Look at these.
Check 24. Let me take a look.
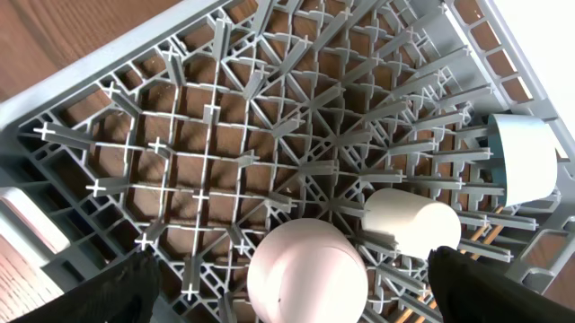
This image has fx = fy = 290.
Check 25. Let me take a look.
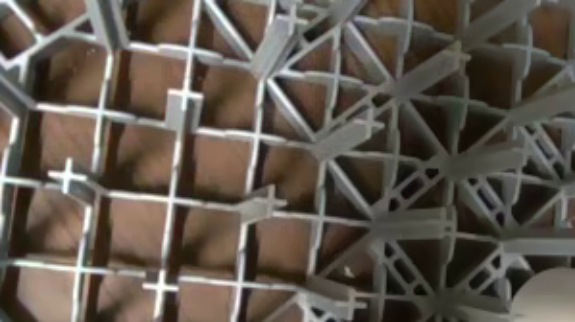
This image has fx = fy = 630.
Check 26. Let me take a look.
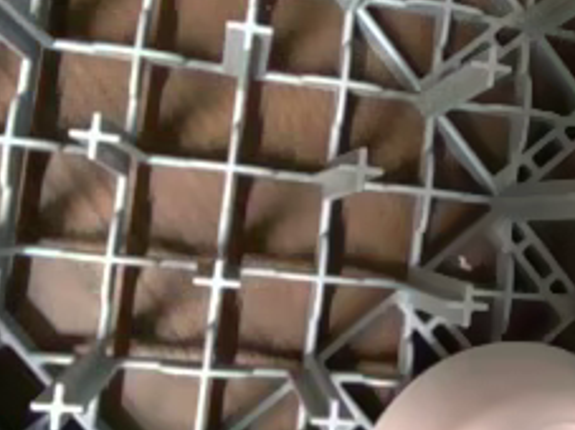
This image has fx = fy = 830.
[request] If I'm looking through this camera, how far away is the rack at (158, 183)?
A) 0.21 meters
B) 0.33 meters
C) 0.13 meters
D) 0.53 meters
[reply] B
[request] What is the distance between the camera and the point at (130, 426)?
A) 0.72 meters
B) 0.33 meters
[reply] B
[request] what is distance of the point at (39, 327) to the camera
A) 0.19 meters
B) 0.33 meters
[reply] B
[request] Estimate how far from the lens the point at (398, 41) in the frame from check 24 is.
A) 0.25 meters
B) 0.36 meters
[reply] B
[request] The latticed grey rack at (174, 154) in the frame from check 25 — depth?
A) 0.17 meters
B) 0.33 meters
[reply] B
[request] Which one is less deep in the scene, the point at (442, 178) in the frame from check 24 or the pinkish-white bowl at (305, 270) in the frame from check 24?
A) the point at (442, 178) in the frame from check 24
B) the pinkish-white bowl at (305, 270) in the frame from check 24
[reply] B
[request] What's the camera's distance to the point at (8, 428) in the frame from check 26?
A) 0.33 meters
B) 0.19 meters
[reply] A
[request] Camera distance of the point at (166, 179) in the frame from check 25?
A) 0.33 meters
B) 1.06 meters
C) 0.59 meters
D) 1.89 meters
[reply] A
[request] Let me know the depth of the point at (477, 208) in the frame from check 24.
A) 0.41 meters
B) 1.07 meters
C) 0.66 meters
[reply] A
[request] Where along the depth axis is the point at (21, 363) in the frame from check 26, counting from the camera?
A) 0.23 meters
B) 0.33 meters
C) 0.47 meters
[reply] B
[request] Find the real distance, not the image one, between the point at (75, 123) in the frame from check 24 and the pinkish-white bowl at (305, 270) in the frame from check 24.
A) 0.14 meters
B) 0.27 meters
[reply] B
